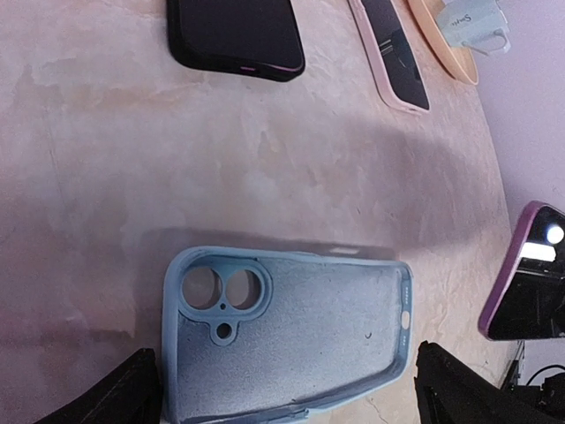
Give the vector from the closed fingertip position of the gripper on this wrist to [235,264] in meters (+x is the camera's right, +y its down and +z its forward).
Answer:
(-0.021, -0.030, 0.029)

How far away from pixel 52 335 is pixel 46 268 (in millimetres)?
22

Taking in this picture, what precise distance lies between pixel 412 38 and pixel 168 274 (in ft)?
1.213

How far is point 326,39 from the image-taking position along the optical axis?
7.71 inches

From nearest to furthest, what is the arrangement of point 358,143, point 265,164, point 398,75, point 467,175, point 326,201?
1. point 265,164
2. point 326,201
3. point 358,143
4. point 398,75
5. point 467,175

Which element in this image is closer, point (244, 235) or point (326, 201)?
point (244, 235)

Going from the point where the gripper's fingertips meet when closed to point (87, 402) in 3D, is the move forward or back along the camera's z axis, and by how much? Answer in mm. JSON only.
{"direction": "back", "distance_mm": 37}

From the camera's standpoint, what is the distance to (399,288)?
190mm

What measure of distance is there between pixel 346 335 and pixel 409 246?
0.092 metres

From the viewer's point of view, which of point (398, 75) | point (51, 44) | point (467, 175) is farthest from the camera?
point (467, 175)

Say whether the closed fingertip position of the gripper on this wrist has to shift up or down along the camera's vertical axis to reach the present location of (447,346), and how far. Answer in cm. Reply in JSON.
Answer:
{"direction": "down", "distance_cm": 7.1}

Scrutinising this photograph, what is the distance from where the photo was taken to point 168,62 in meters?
0.119

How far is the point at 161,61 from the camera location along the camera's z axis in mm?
118

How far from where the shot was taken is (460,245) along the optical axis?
11.15 inches

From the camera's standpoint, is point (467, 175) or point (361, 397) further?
point (467, 175)

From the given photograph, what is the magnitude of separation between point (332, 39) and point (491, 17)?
13.02 inches

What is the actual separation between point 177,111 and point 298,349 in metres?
0.118

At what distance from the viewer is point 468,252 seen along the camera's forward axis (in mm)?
295

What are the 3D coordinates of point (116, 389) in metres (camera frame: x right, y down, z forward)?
(-0.045, 0.048, 0.066)

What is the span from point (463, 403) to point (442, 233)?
0.218m

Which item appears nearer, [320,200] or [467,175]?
[320,200]

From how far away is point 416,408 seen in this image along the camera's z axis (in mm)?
196

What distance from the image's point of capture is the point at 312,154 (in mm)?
165

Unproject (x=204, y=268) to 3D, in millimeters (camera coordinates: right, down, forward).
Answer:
(-30, 21, 116)

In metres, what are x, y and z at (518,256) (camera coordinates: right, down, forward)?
(0.103, 0.019, 0.108)

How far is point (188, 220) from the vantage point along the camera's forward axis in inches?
4.58

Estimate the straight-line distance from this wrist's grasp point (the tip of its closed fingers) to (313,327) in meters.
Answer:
0.049
